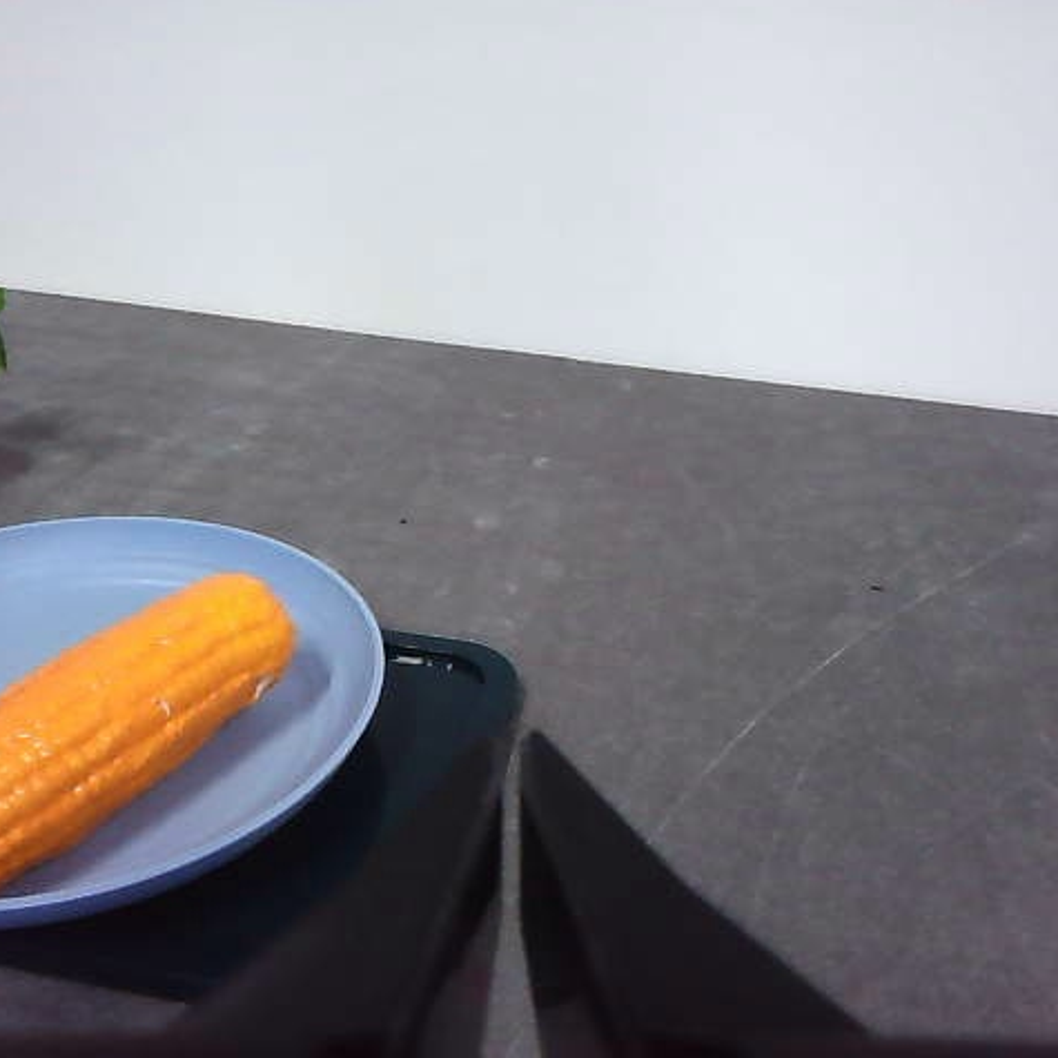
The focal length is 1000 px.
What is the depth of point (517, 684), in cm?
37.1
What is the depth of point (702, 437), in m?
0.635
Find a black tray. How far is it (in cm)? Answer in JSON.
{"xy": [172, 945], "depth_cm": 26.4}
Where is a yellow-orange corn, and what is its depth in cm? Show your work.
Location: (83, 733)
Edges: (23, 679), (119, 805)
Span in the image = √((119 - 23)² + (805 - 679)²) = 158 px
True span ≈ 4.5 cm
Depth = focal length × true span / span in the image = 1000 × 4.5 / 158 = 28.5 cm
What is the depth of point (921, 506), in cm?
56.6
